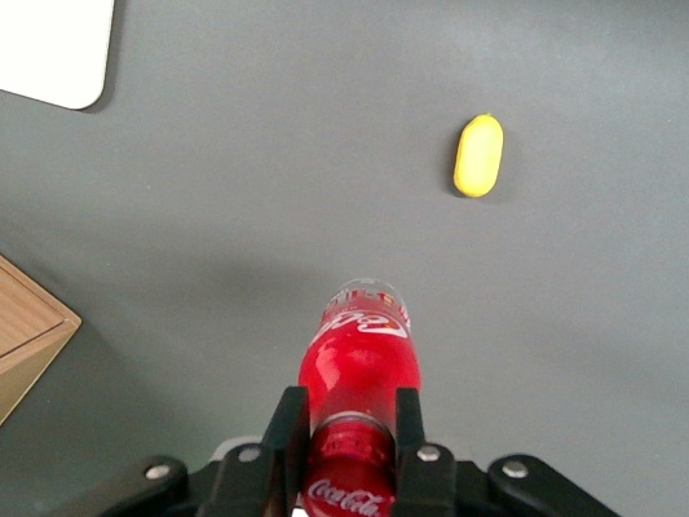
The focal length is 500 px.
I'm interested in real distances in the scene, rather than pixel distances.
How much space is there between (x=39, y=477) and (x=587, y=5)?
89.3 cm

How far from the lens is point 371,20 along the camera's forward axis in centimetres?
51.8

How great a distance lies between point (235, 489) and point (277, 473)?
0.02m

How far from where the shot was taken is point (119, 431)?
0.67 m

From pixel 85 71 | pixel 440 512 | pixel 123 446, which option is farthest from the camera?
pixel 123 446

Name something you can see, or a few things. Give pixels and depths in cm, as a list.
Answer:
- bottle (358, 380): 16.8 cm

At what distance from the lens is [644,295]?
0.57 meters

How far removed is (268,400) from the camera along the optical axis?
25.31 inches

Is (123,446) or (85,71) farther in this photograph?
(123,446)

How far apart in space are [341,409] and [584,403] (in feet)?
1.86

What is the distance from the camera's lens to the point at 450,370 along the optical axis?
613mm

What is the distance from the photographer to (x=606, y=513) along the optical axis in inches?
3.40

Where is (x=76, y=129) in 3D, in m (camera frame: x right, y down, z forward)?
(-0.301, -0.146, 0.574)

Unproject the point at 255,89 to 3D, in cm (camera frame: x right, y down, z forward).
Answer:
(-9.7, -18.5, 54.6)

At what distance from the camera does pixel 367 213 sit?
22.50 inches

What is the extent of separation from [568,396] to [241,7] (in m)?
0.59

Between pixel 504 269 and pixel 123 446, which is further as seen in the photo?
pixel 123 446

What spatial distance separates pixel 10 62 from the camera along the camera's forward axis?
0.56 metres
